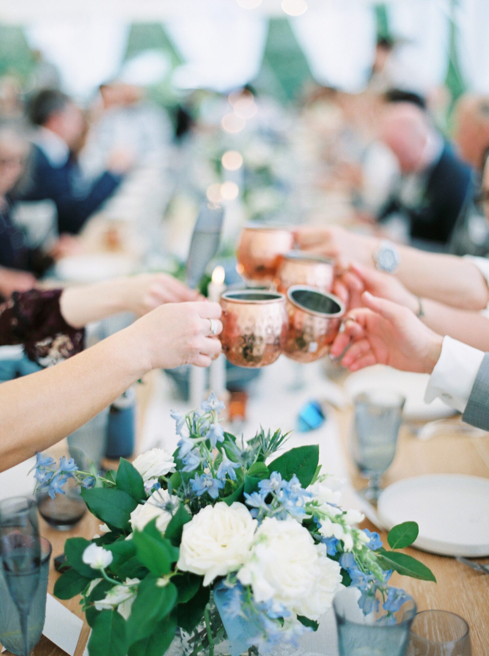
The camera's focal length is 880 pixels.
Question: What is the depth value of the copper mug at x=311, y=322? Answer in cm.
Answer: 112.9

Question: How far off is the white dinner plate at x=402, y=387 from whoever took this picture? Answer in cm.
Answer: 159.8

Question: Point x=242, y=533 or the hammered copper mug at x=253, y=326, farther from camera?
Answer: hammered copper mug at x=253, y=326

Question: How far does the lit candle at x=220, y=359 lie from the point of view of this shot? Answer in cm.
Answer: 139.3

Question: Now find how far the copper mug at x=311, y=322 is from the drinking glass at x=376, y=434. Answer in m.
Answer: 0.203

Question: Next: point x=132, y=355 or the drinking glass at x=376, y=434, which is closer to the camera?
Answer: point x=132, y=355

